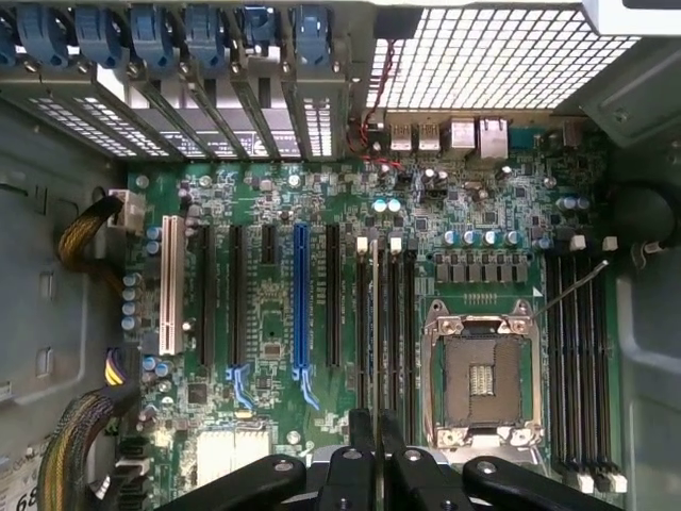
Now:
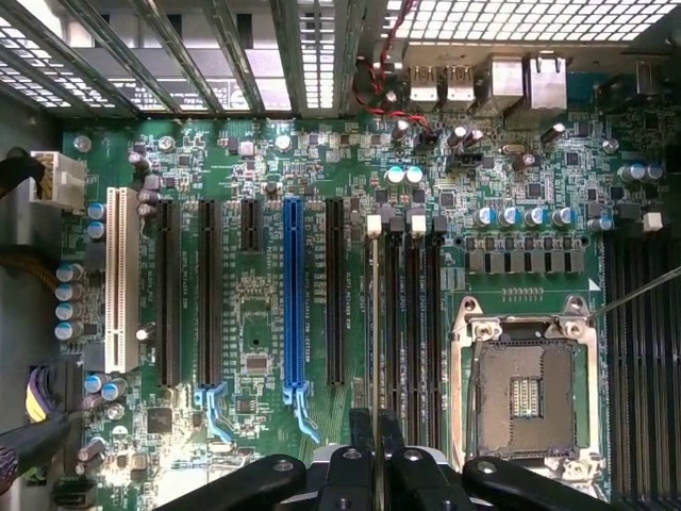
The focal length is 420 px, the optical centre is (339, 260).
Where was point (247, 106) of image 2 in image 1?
[266, 153]
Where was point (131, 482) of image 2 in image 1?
[175, 441]
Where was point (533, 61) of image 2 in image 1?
[482, 121]
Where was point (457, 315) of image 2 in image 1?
[427, 314]
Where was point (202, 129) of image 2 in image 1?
[232, 170]
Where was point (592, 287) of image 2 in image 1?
[535, 294]
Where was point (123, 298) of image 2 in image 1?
[173, 299]
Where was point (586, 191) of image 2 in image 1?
[531, 217]
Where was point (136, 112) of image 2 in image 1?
[183, 158]
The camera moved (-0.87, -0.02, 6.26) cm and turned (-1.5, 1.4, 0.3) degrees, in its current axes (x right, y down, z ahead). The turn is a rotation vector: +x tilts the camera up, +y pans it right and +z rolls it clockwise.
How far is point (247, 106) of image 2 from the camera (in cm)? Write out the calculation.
Match in image 1: (266, 153)
Lens distortion: small
Without the rotation = (266, 153) rotated by (1.5, -1.4, -0.3) degrees = (254, 141)
Parallax in y = 141 − 106 = 35 px
Pixels from centre = 141 − 260 = -119 px
Depth = (focal length × move down − pixels from centre × move ahead) / parallax = (420 × (-0.02) − (-119) × 6.26) / 35 = (-8.4 − (-744.94)) / 35 = 736.54 / 35 = 21.0 cm
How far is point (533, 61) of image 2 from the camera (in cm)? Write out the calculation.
Match in image 1: (482, 121)
Lens distortion: small
Without the rotation = (482, 121) rotated by (1.5, -1.4, -0.3) degrees = (471, 109)
Parallax in x = 471 − 533 = -62 px
Pixels from centre = 471 − 339 = 132 px
Depth = (focal length × move right − pixels from centre × move ahead) / parallax = (420 × (-0.87) − 132 × 6.26) / (-62) = (-365.4 − 826.32) / (-62) = -1191.72 / (-62) = 19.2 cm
